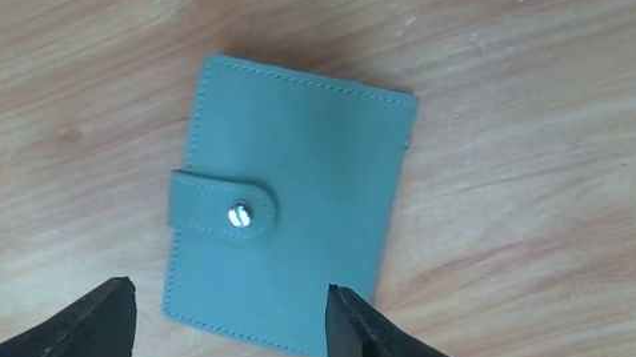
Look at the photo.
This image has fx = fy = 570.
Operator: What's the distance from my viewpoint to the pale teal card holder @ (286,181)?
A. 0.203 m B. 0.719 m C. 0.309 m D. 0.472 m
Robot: A.
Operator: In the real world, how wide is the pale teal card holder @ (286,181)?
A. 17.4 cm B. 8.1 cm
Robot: B.
